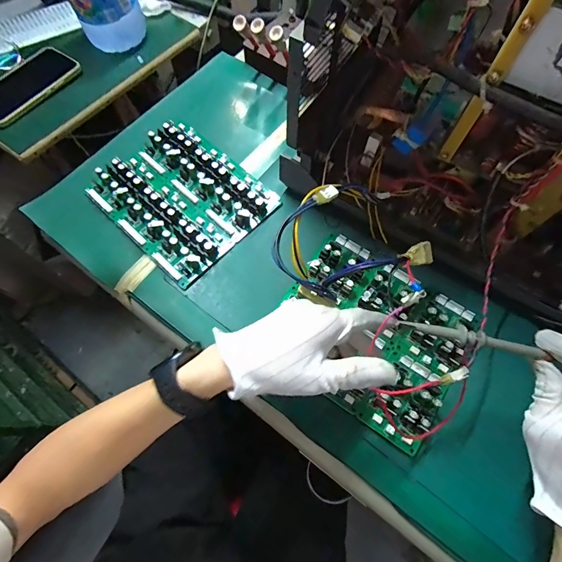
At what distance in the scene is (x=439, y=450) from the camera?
35.1cm

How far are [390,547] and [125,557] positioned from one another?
89.5 centimetres

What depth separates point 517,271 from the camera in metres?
0.41

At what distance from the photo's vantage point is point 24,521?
0.965 feet

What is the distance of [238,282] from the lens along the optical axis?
414 mm

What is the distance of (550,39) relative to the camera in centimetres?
23.9

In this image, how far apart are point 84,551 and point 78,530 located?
1.13 inches

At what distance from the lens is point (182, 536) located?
1.511 ft

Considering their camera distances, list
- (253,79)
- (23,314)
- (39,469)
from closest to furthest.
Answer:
(39,469) < (253,79) < (23,314)

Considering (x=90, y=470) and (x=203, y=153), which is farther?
(x=203, y=153)

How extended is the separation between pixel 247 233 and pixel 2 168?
2.725 feet

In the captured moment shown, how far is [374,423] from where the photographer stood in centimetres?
35.1

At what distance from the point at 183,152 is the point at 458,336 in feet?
1.32

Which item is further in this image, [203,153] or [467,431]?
[203,153]

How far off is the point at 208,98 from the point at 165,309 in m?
0.35

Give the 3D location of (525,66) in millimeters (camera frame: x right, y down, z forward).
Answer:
(183, -160, 257)

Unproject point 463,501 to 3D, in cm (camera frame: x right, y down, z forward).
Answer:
(17.9, 21.7, 32.7)

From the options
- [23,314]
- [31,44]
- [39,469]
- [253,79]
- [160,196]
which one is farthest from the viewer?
[23,314]

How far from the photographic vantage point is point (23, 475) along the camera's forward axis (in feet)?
0.99

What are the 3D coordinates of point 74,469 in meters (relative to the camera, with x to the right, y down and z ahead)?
(-0.181, 0.165, 0.296)

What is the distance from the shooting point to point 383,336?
0.39m

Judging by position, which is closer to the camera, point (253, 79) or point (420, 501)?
point (420, 501)

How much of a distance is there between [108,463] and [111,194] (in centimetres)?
32.0
